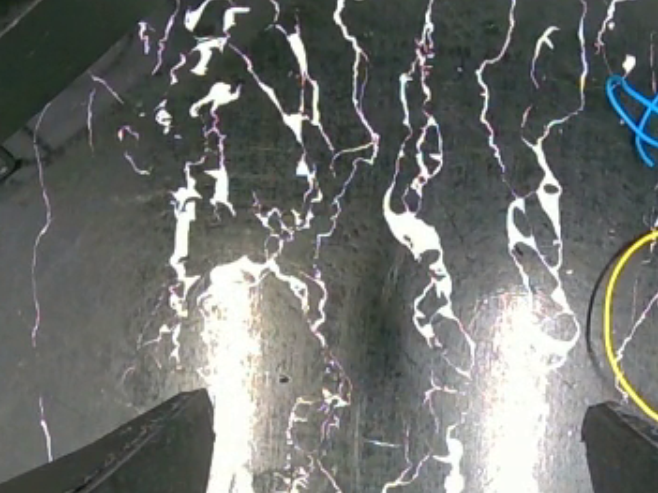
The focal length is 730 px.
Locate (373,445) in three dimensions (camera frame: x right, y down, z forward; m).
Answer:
(0.020, 0.088, 0.318)

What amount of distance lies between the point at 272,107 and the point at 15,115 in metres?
0.101

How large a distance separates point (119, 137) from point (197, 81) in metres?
0.042

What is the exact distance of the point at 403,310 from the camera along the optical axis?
32.0cm

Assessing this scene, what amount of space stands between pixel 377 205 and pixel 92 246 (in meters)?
0.125

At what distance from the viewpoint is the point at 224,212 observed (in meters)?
0.328

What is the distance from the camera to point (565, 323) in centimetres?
31.5

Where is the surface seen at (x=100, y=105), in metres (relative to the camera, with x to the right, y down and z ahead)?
(-0.097, -0.059, 0.334)

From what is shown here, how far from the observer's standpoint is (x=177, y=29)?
0.334 meters

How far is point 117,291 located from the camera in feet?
1.081

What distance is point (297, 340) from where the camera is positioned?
32.3 centimetres

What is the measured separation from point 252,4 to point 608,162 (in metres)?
0.170

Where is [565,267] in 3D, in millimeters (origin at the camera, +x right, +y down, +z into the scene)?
(105, 9, 316)

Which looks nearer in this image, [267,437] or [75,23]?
[75,23]

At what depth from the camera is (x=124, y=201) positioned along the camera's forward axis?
1.087ft

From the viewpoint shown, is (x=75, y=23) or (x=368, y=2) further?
(x=368, y=2)

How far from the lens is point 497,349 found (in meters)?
0.316

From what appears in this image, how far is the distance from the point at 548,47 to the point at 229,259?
0.168 meters

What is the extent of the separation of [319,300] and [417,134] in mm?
85

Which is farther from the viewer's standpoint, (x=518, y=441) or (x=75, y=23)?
(x=518, y=441)

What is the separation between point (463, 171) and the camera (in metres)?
0.322
